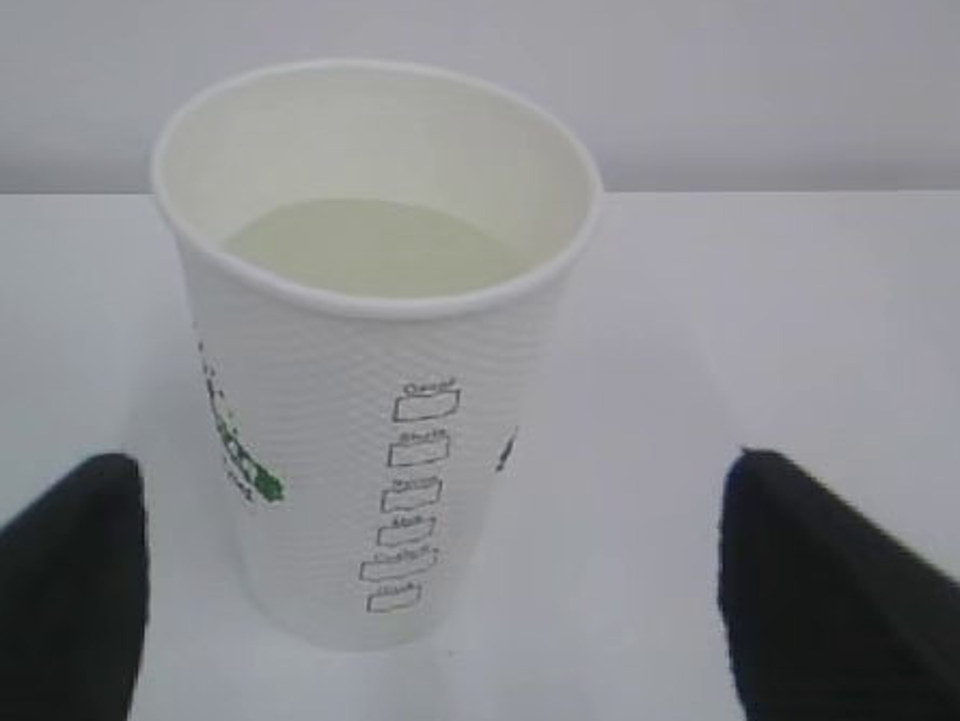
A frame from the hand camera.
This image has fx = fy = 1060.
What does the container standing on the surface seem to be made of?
Textured white paper
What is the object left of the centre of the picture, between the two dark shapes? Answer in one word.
Cup
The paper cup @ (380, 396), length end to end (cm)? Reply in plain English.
I'd say 11.7 cm.
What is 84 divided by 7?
Twelve
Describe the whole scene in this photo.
A white disposable cup with a textured side, a column of small printed boxes and a bit of green printing stands on a plain white surface. It holds a pale liquid or has a pale interior, and the wall behind is a plain light grey. Two dark gripper fingers reach in from the lower left and lower right.
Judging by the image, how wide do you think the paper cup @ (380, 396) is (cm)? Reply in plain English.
Around 6.9 cm, I'd say.
